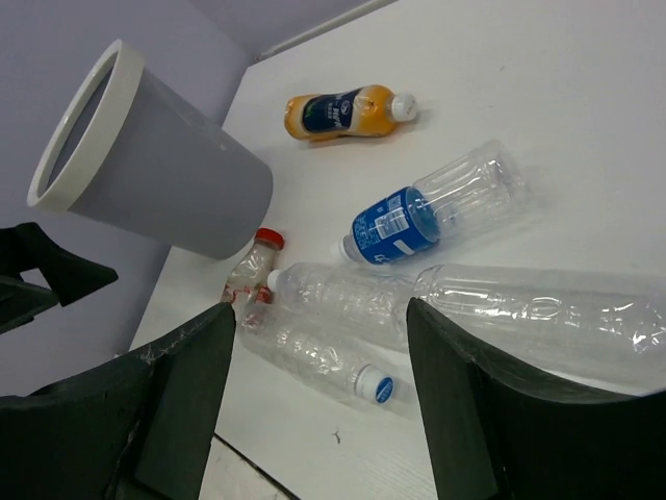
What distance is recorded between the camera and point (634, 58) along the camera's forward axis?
357 mm

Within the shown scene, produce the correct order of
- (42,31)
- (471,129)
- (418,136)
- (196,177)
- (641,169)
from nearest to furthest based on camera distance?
(641,169)
(471,129)
(418,136)
(196,177)
(42,31)

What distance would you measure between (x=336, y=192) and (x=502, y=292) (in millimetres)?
277

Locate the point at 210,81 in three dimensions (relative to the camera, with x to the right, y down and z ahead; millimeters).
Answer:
(-277, -382, 911)

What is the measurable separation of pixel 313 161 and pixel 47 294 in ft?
1.278

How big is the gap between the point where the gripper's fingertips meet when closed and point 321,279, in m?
0.317

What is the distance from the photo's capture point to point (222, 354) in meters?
0.133

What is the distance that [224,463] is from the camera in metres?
0.509

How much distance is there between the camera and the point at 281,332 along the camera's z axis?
1.629 ft

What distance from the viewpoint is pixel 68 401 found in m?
0.061

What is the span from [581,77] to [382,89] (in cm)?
21.3

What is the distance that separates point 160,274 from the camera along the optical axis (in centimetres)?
85.4

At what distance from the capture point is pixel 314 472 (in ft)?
1.366

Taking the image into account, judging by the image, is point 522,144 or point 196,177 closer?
point 522,144

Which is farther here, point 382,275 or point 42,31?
point 42,31

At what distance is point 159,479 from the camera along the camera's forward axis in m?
0.086

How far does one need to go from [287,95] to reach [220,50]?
272mm

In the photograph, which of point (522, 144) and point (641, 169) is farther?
point (522, 144)

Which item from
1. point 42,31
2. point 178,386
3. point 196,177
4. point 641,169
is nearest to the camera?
point 178,386

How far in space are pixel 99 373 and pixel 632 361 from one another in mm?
322

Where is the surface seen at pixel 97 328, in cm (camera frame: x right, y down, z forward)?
(-47.3, 15.0, 81.1)

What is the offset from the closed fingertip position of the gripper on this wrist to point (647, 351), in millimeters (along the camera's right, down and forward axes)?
(217, 47, 126)

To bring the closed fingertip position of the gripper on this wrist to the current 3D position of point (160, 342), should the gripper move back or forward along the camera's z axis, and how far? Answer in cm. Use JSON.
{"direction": "back", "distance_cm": 4.6}

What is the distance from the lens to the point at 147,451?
8.1 centimetres

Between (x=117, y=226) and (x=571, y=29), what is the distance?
0.619 metres

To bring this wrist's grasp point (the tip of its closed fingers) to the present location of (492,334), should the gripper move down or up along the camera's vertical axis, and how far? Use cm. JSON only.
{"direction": "down", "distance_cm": 5.0}

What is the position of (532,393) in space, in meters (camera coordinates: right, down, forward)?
(0.031, 0.022, 0.064)
